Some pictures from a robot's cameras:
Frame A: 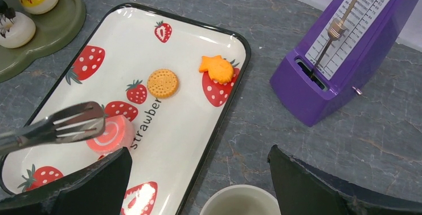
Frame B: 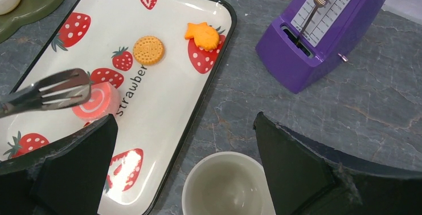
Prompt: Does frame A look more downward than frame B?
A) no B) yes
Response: A

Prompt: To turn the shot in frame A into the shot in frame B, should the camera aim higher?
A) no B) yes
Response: A

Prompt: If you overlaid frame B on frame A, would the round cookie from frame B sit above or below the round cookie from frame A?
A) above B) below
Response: A

